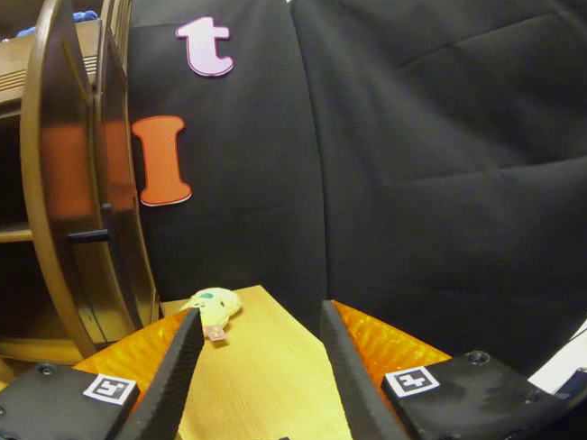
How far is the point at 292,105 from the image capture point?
3.382ft

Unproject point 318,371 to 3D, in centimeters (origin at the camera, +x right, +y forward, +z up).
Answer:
(6.1, 50.3, -34.5)

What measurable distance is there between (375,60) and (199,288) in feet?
3.60

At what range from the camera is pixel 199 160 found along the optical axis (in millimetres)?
947

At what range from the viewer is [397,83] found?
2.455ft

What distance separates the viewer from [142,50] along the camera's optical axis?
784 mm

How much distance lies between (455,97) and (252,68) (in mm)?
757

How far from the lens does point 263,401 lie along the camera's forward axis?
0.42 meters

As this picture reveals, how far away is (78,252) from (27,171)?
8.4cm

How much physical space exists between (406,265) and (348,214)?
29.7cm

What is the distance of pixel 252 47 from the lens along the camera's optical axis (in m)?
0.95

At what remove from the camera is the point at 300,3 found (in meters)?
0.96

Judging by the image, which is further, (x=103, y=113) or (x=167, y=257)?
(x=167, y=257)

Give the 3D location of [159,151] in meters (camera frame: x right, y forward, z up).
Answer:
(-0.461, 0.887, 0.263)

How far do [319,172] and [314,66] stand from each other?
497 millimetres

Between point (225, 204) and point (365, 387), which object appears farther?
point (225, 204)

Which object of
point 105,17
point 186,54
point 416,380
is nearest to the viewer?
point 416,380

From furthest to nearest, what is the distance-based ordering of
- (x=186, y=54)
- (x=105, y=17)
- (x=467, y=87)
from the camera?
(x=186, y=54)
(x=467, y=87)
(x=105, y=17)

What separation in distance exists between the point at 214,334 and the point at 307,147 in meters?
0.80

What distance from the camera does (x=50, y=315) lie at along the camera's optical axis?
0.47m

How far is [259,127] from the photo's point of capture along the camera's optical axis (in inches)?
39.35

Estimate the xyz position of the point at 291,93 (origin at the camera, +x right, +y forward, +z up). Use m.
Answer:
(0.005, 1.025, 0.556)

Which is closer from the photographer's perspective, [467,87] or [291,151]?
[467,87]
